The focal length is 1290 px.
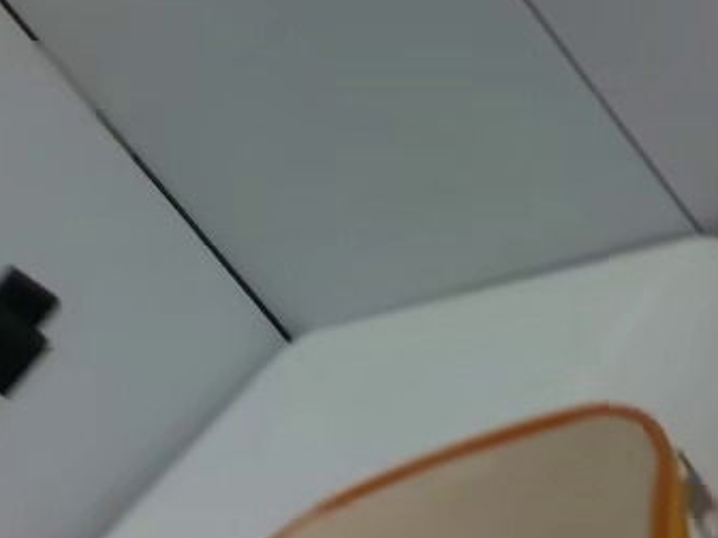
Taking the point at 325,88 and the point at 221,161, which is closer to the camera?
the point at 325,88

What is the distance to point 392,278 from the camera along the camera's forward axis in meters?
0.810

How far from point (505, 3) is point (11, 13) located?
16.71 inches

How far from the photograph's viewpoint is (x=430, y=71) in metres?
0.657

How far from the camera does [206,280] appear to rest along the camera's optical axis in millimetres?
923

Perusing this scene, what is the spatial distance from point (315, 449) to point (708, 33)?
0.316 meters

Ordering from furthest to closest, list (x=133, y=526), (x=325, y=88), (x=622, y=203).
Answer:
(x=133, y=526), (x=325, y=88), (x=622, y=203)

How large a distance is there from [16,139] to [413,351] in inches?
12.62

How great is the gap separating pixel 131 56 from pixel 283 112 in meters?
0.128

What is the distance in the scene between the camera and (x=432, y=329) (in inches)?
29.59

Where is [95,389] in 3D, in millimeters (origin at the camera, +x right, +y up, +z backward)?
(-177, -81, -872)

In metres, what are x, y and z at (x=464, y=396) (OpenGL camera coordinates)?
(0.052, -0.062, -0.638)

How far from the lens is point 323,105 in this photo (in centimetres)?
73.3

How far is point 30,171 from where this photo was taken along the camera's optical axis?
0.872 meters

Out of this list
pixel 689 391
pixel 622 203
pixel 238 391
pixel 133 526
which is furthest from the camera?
pixel 238 391

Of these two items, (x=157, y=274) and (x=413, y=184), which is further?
(x=157, y=274)

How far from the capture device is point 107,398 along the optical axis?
876 mm

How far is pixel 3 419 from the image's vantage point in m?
0.839

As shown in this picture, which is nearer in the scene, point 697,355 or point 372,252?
point 697,355

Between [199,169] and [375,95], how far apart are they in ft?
0.687

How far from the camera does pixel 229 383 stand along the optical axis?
0.920 m

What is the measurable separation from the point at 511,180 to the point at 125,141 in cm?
34.2

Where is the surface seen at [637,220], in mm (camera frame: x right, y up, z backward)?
(136, 24, -634)
